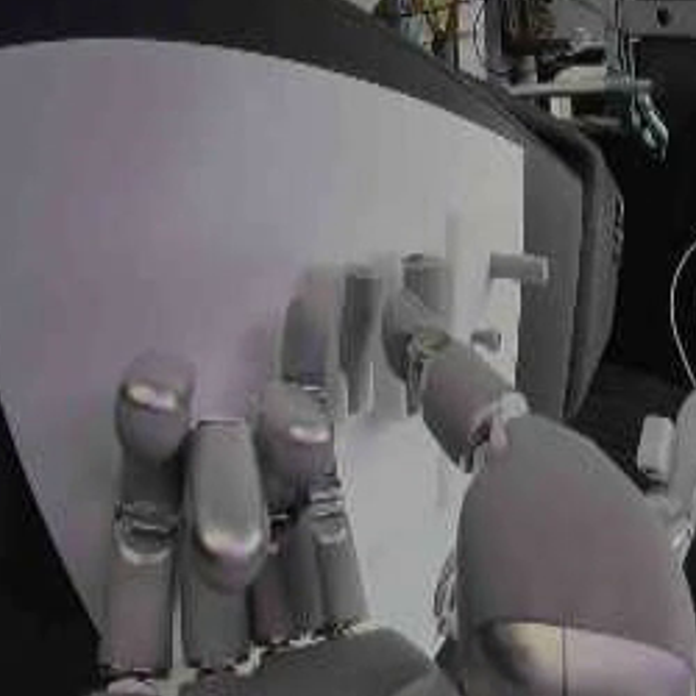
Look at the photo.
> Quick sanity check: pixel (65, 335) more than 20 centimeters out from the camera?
No
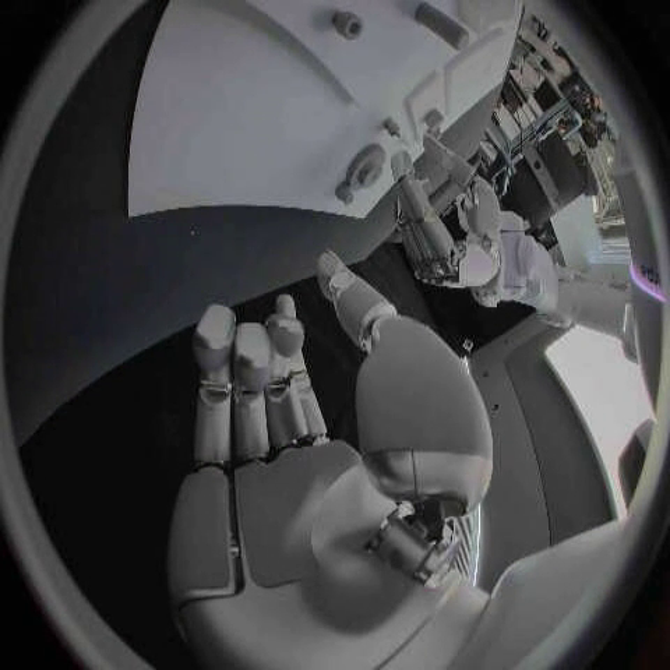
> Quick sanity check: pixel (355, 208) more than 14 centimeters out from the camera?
Yes
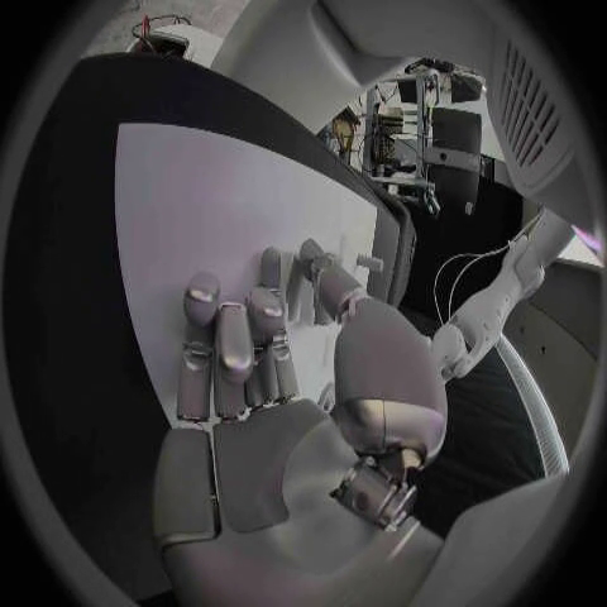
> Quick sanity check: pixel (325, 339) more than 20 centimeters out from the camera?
Yes
